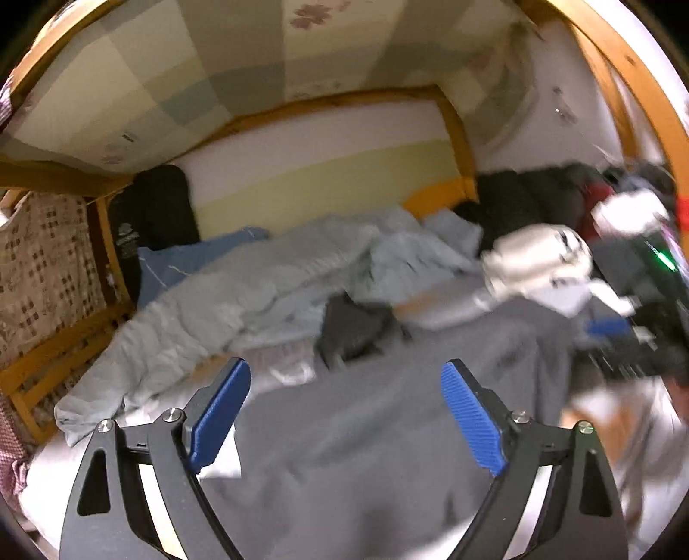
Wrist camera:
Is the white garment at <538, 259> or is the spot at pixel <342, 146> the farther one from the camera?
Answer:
The spot at pixel <342, 146>.
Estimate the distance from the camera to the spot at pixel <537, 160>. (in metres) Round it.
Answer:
0.85 metres.
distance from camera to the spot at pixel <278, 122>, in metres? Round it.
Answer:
1.11 metres.
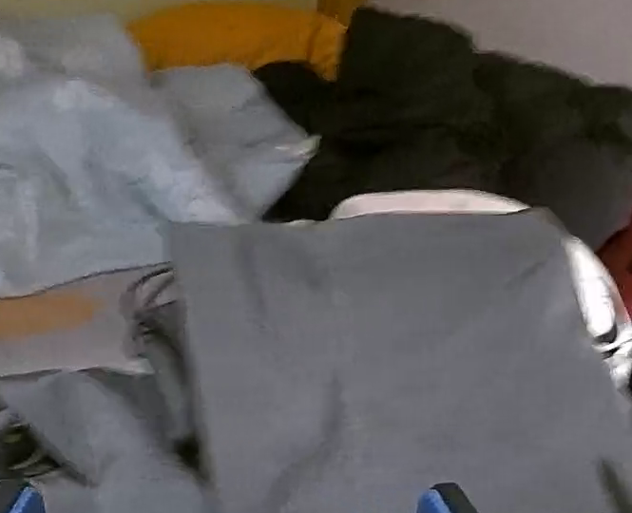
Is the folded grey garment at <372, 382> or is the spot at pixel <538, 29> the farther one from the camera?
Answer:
The spot at pixel <538, 29>.
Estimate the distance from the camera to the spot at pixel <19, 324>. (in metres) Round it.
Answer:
0.41 metres.
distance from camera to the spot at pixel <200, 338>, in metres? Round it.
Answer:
0.19 metres.
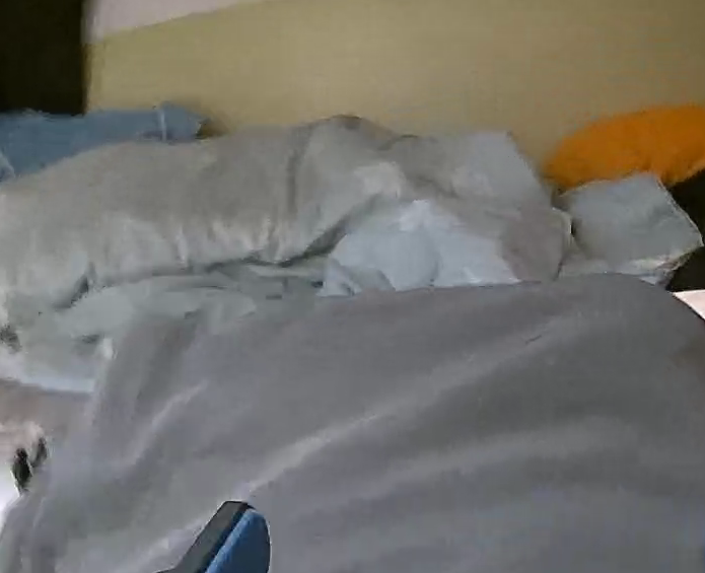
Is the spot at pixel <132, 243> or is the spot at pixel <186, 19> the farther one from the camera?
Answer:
The spot at pixel <186, 19>.
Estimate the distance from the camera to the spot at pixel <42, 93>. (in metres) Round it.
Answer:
1.24 metres.
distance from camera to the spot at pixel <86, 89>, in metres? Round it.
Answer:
1.26 metres.
